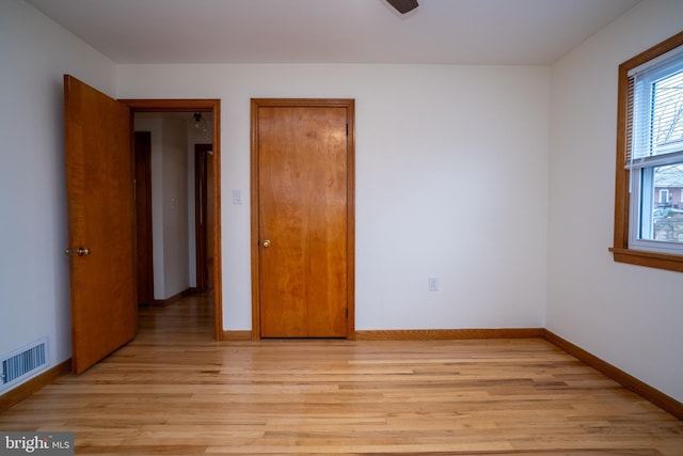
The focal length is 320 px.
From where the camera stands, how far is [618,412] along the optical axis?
187 centimetres

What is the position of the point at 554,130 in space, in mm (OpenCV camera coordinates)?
(1884, -859, 2871)

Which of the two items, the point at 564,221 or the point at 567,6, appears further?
the point at 564,221

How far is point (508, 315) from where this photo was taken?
2992 mm

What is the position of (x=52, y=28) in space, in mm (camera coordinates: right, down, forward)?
(-1976, -1366, 2221)

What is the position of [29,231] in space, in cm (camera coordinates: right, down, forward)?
(-198, 2, 205)

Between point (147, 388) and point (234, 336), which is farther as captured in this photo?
point (234, 336)

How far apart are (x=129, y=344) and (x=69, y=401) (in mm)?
902

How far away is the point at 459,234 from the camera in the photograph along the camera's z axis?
2.95m

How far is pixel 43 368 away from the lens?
2135 mm

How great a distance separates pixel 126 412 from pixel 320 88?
2.72m

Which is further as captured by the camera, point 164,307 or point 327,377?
point 164,307

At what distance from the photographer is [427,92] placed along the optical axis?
2893 millimetres

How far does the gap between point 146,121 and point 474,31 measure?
3.72 m

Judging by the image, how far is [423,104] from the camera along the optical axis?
2896 mm

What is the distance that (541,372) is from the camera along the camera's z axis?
92.3 inches

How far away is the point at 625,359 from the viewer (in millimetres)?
2158

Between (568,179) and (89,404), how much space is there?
3.78 m

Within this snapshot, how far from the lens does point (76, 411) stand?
1865 mm

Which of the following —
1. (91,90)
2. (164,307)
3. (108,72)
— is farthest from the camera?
(164,307)

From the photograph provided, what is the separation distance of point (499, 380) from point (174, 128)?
4524 mm

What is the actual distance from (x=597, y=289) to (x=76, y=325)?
12.2ft

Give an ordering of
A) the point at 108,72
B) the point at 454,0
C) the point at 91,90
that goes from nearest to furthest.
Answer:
the point at 454,0, the point at 91,90, the point at 108,72
